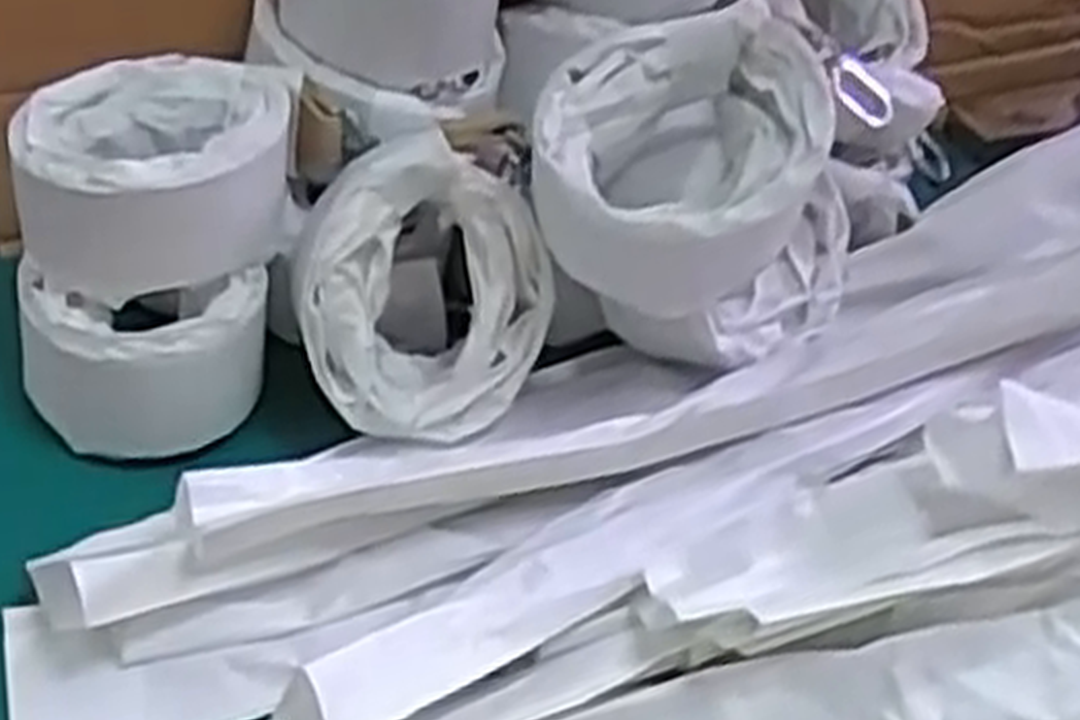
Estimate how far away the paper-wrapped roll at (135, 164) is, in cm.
51.8
